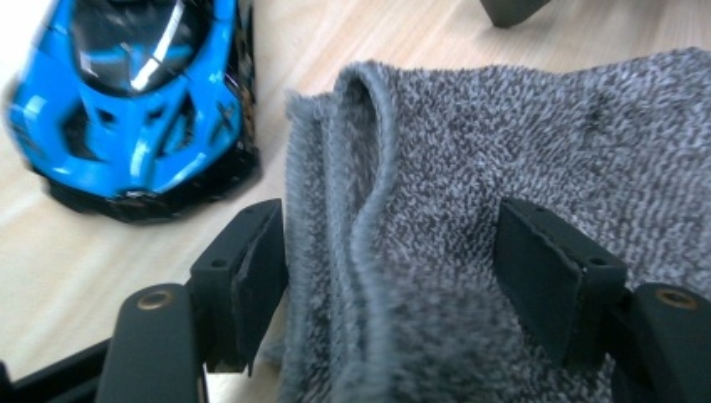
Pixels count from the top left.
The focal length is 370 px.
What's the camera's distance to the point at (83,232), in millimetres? 114 millimetres
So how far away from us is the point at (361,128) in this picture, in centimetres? 10.8 centimetres
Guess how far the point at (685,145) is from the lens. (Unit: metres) 0.108 metres
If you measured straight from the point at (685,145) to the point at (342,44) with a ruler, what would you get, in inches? 4.9 inches
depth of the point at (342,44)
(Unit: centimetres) 15.6 centimetres
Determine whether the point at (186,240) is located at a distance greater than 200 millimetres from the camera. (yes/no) No
